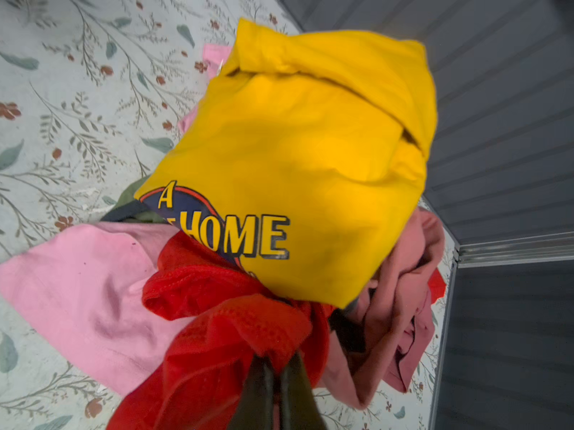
Point (441, 95) — depth?
(1) 231 millimeters
(2) 118 millimeters
(3) 453 millimeters
(4) 889 millimeters
=> (3) 453 millimeters
Give the depth of point (536, 410) relative to the camera.
(1) 642 millimeters
(2) 399 millimeters
=> (2) 399 millimeters
which of point (12, 138) and point (416, 388) does the camera see from farther away
(1) point (416, 388)
(2) point (12, 138)
=> (1) point (416, 388)
Point (94, 55): how much farther than point (43, 229)?
(1) 19 millimeters
(2) 50 millimeters
(3) 31 millimeters
=> (2) 50 millimeters
In this picture, how far from the camera is point (15, 198)?
(1) 191 millimeters
(2) 114 millimeters
=> (1) 191 millimeters
Tell me the distance between point (43, 229) and point (12, 138).
(1) 80 millimeters
(2) 154 millimeters
=> (1) 80 millimeters
